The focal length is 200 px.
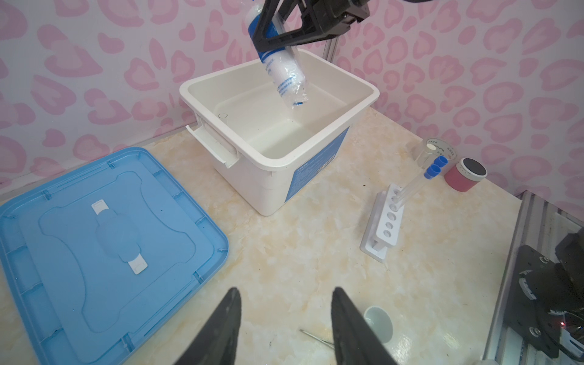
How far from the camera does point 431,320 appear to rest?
1.103 ft

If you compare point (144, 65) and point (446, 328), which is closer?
point (446, 328)

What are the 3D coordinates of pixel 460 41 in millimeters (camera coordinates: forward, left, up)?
(537, -468, 347)

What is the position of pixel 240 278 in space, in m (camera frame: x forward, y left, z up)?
(0.336, 0.072, -0.149)

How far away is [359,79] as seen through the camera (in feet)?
1.43

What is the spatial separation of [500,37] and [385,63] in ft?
0.89

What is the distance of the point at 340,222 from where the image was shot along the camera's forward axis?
16.71 inches

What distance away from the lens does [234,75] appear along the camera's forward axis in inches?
15.64

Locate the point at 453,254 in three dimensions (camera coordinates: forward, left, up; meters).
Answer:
(0.414, -0.346, -0.139)

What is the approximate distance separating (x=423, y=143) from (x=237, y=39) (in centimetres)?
56.2

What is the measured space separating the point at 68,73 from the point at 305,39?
1.430ft

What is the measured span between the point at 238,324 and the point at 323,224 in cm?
34.2

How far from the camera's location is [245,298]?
1.050 feet

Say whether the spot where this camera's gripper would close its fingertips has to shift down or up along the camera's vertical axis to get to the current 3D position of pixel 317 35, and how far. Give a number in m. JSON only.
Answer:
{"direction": "up", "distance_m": 0.165}

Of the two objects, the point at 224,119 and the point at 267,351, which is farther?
the point at 224,119

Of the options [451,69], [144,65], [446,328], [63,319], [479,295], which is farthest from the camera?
[451,69]

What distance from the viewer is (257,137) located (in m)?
0.54

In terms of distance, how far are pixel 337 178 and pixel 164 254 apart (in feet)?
1.26

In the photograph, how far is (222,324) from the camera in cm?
7.0

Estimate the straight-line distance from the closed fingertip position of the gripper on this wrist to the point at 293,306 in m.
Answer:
0.26

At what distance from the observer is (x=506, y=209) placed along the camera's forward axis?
509mm

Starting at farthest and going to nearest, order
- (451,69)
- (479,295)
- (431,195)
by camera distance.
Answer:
(451,69), (431,195), (479,295)

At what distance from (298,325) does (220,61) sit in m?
0.57

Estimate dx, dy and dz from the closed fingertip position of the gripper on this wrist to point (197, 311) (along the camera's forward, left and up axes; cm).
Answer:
(20.8, 12.6, -12.8)

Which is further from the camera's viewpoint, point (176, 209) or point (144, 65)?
point (144, 65)

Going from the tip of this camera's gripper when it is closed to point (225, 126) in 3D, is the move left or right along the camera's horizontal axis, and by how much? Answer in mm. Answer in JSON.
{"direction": "left", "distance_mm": 82}

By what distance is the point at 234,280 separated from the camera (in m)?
0.33
